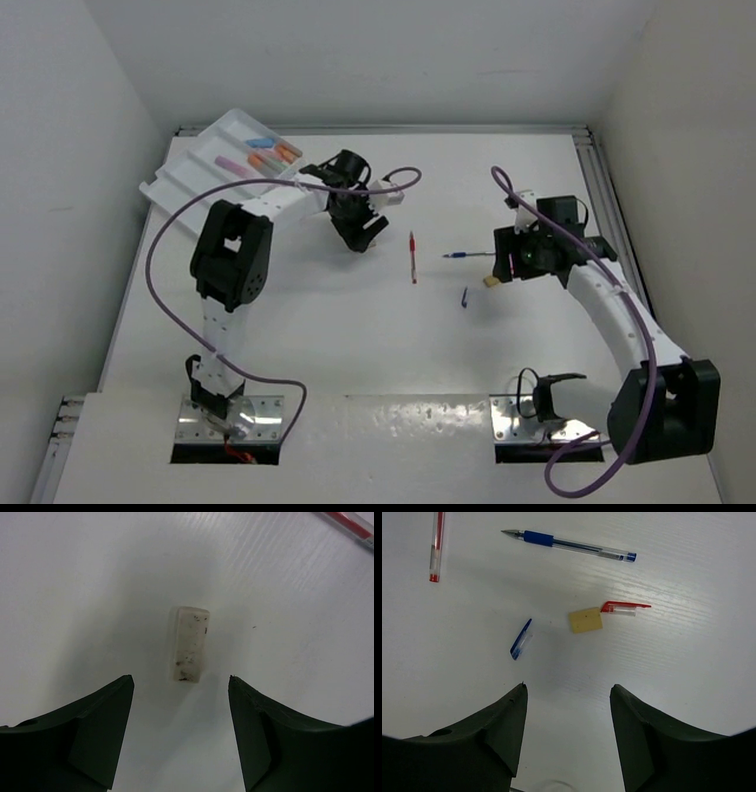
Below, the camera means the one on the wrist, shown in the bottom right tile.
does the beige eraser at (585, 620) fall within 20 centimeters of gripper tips yes
